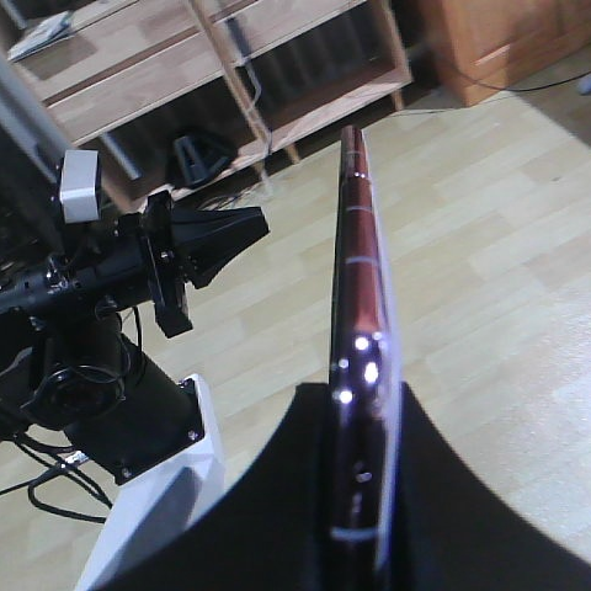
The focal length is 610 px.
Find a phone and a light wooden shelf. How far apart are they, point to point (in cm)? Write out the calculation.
Phone: pixel (360, 270), depth ≈ 11.2 cm
Light wooden shelf: pixel (205, 74), depth ≈ 205.1 cm
Difference across the image ≈ 83.5 cm
Depth difference = 205.1 - 11.2 = 193.9 cm
Straight-line distance = sqrt(difference across the image^2 + depth difference^2) = sqrt(83.5^2 + 193.9^2) = 211.1 cm
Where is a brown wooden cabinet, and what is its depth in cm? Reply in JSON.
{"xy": [511, 37], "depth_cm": 209.5}
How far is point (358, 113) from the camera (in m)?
2.458
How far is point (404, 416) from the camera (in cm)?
10.1
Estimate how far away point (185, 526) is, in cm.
45.4
